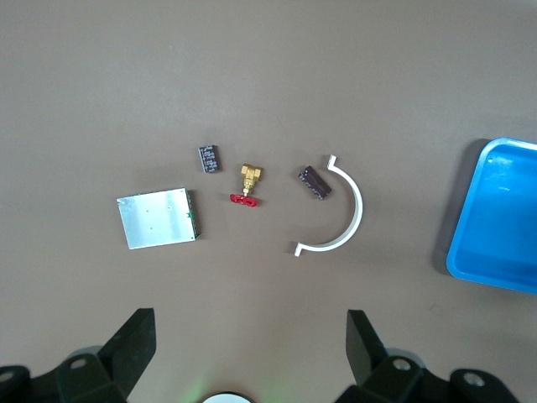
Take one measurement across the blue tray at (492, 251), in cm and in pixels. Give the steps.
Physical size ≈ 26.4 cm
Opposite edges: (490, 284), (518, 140)
Apparent size = sqrt((518 - 490)^2 + (284 - 140)^2) = 147 px
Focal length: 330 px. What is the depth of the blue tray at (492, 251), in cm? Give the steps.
Distance from the camera = focal length * physical size / apparent size = 330 * 26.4 / 147 = 59.3 cm
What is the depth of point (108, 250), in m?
0.65
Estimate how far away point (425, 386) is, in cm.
9.9
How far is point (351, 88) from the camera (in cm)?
57.8
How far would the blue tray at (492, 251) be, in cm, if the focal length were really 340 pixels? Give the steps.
Distance from the camera = focal length * physical size / apparent size = 340 * 26.4 / 147 = 61.1 cm
